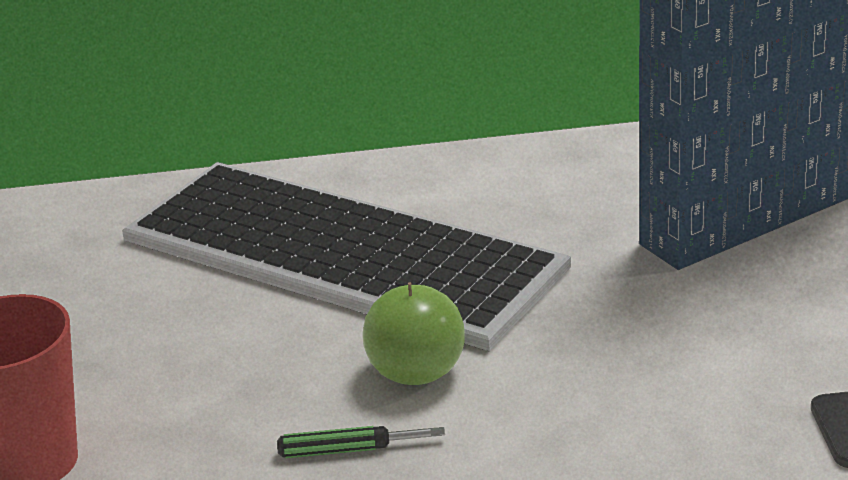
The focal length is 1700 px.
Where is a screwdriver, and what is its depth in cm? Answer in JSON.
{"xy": [346, 440], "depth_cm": 116.4}
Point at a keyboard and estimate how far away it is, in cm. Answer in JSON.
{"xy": [346, 248], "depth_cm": 137.2}
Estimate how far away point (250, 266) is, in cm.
136.5
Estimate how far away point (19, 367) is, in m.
1.096
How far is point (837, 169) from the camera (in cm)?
139.5
